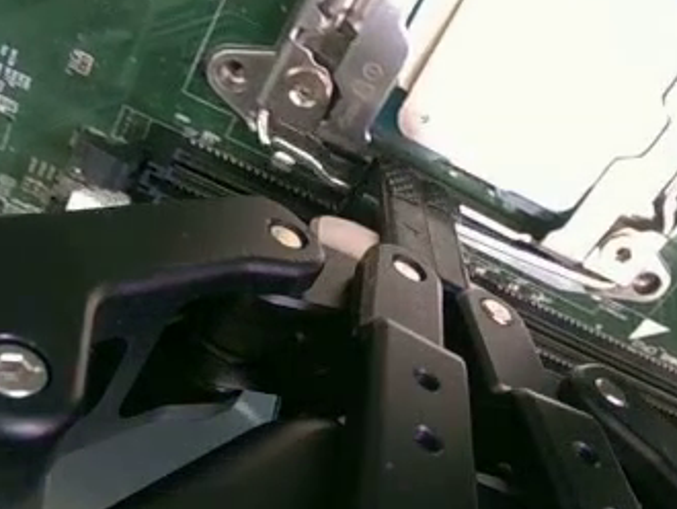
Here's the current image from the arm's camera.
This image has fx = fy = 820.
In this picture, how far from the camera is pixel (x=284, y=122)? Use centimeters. 14.8 cm.
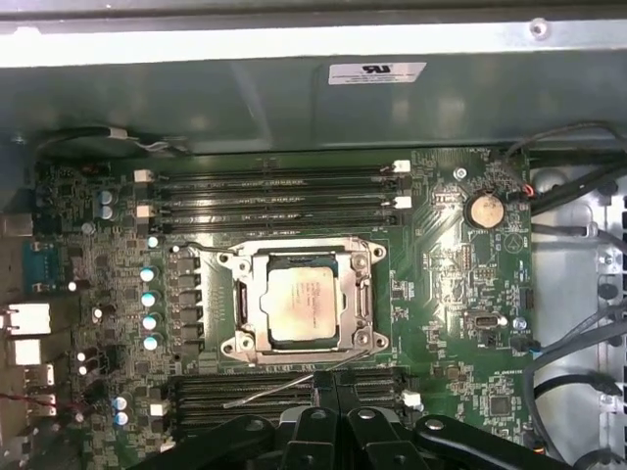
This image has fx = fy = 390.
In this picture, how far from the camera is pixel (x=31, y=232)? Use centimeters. 21.0 cm.
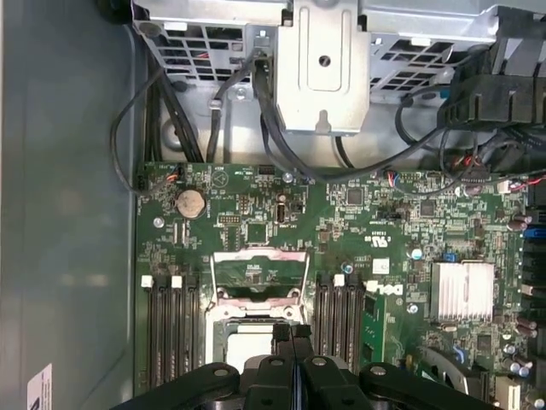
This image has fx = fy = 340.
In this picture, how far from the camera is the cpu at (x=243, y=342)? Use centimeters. 24.7 cm.
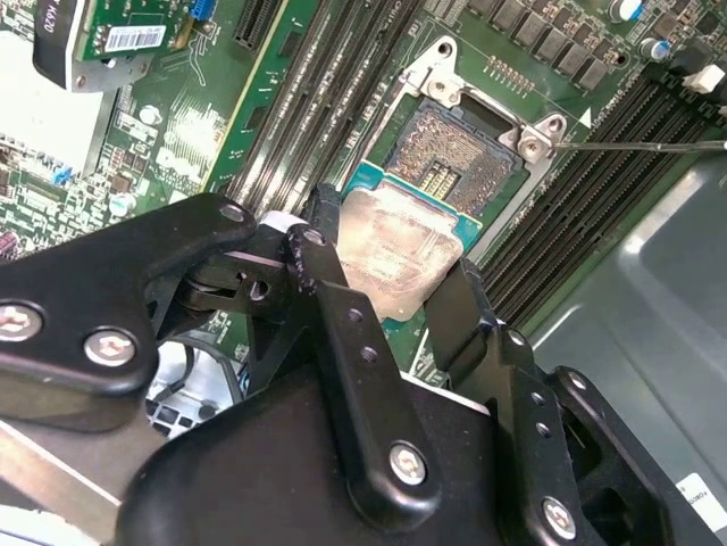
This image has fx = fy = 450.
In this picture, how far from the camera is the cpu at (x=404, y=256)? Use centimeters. 14.6 cm.
